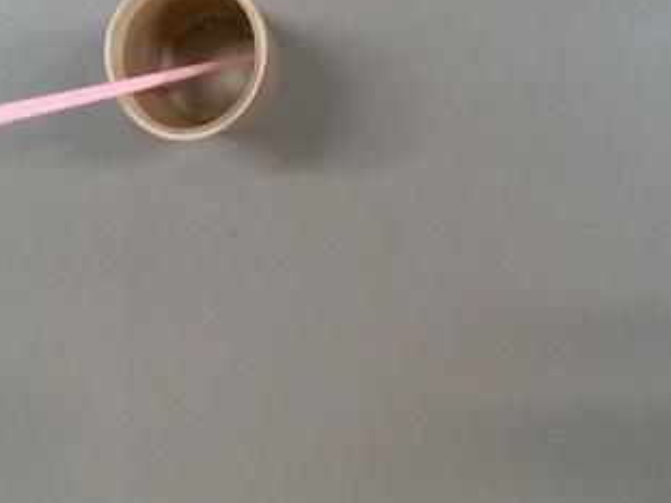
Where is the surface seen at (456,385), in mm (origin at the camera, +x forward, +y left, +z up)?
(563, -80, -90)

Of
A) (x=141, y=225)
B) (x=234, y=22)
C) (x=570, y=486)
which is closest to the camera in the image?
(x=234, y=22)

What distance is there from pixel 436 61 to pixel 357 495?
29.5 cm

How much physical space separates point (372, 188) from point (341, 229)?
0.033 meters

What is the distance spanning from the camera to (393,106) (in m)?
0.529

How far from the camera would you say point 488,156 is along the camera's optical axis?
53.5 cm

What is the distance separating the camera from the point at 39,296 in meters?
0.548

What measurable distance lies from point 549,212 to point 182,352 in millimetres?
257

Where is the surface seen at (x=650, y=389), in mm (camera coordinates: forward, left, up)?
(565, -210, -92)

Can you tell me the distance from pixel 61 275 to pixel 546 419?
33.9cm

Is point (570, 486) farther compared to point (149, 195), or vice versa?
point (570, 486)

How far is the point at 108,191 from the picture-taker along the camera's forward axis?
53.6cm

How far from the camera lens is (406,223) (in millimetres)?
543

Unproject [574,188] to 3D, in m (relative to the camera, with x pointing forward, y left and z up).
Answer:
(0.540, -0.152, 0.040)

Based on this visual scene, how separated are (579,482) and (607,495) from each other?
0.072ft

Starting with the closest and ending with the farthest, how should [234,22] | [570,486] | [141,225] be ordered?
[234,22], [141,225], [570,486]

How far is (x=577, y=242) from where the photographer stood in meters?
0.546

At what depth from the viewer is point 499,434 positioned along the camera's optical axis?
570 mm

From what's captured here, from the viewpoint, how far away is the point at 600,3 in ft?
1.703

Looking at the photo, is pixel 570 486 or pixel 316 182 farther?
pixel 570 486

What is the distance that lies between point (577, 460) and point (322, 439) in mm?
174

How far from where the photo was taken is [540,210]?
54.2 centimetres
